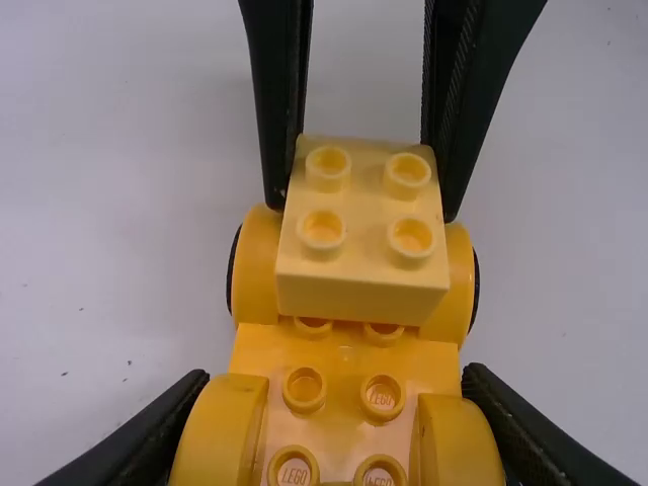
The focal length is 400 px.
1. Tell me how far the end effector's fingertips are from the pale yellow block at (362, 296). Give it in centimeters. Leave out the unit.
3.2
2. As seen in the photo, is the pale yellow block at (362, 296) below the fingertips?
no
